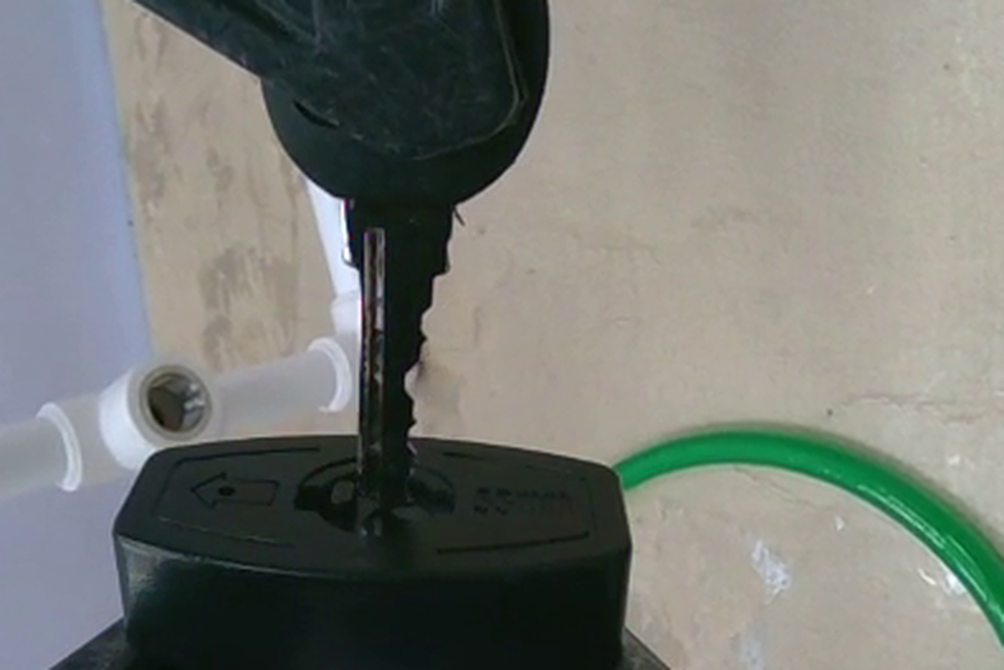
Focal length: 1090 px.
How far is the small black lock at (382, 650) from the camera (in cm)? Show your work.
Actual size ≈ 5.3 cm
Opposite edges: (137, 644), (615, 657)
Size in pixels = √((615 − 137)² + (657 − 644)²) = 478 px
Depth = focal length × actual size / size in pixels = 1090 × 5.3 / 478 = 12.1 cm
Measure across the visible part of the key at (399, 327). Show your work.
Actual size ≈ 3.2 cm
Opposite edges: (399, 208), (399, 506)
Size in pixels = 506 − 208 = 298 px
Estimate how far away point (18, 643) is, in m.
0.717
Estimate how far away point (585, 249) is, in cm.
41.9
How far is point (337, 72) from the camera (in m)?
0.092
